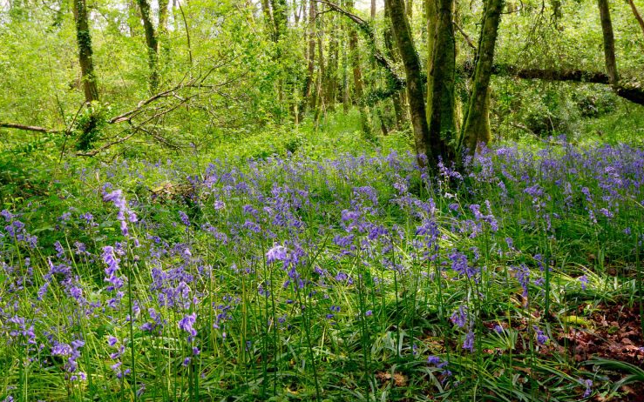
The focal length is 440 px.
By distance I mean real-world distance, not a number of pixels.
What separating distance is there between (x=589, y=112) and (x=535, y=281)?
1825cm

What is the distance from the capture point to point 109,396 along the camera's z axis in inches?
98.4

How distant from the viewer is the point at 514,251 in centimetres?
369

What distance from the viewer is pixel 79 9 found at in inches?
519

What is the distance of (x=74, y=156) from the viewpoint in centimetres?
686

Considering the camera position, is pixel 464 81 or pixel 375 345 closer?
pixel 375 345

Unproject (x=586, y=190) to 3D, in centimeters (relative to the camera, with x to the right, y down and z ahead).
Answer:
(222, -9, 364)

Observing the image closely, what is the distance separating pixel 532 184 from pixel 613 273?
1.84 metres

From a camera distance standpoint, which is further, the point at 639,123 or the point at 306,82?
the point at 306,82

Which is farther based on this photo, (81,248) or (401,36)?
(401,36)

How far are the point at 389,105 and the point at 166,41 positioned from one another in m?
9.14

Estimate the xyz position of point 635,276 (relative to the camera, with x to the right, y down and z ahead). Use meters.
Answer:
(2.52, 0.61, 3.47)

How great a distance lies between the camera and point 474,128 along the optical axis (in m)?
6.34

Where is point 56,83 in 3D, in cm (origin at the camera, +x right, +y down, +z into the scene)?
(-1207, -536, 2011)

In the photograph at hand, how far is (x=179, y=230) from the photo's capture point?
5.08 m

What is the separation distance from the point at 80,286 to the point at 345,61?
656 inches

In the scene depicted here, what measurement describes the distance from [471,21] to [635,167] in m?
7.51

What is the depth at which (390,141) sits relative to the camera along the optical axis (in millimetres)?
13192

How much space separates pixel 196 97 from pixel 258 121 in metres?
6.95

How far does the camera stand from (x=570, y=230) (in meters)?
4.37

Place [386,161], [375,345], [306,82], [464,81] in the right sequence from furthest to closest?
[306,82] > [464,81] > [386,161] > [375,345]

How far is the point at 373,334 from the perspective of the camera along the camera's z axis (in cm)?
300

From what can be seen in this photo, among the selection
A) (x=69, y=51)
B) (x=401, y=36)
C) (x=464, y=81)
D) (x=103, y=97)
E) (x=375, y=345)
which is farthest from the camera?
(x=69, y=51)
